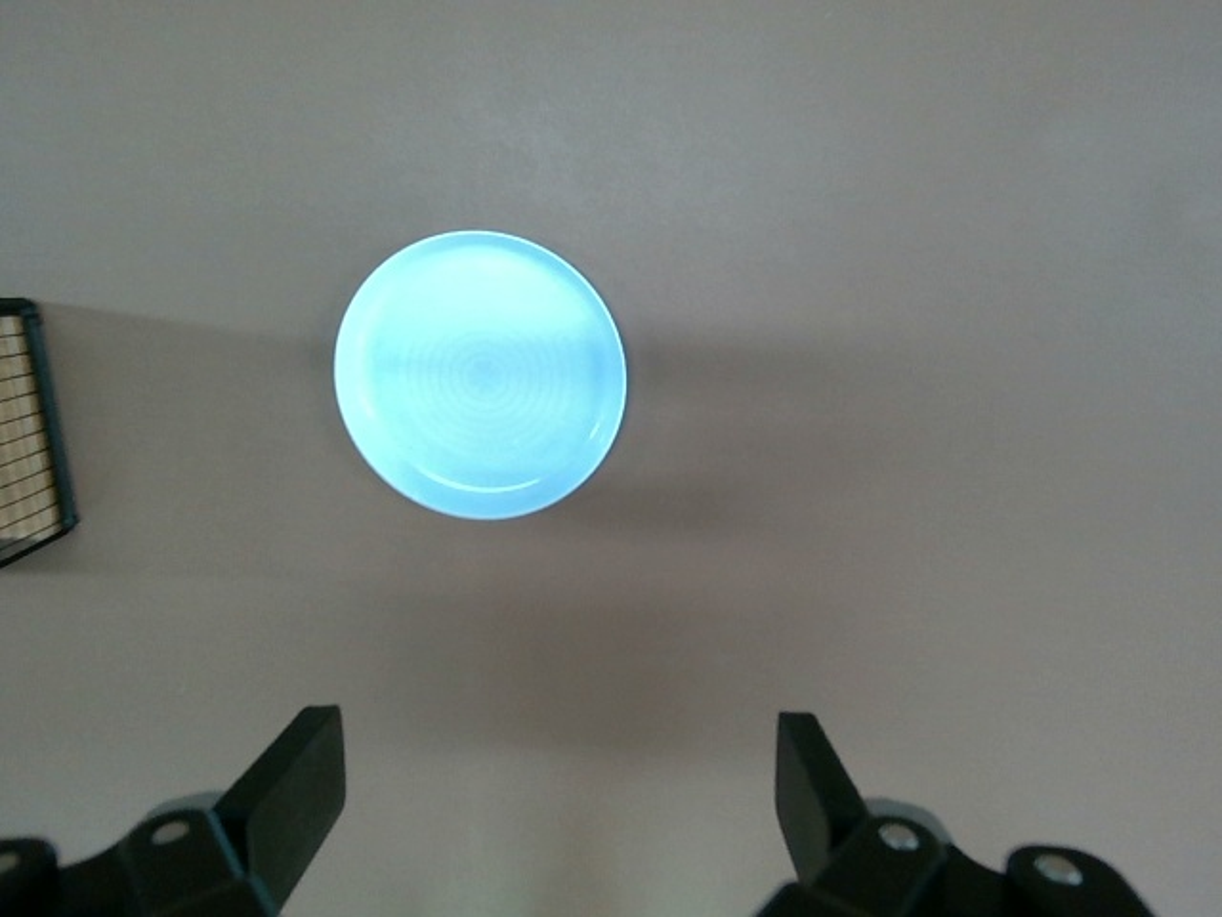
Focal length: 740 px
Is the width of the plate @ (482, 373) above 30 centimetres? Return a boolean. False
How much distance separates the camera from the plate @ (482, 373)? ~48.7 centimetres.
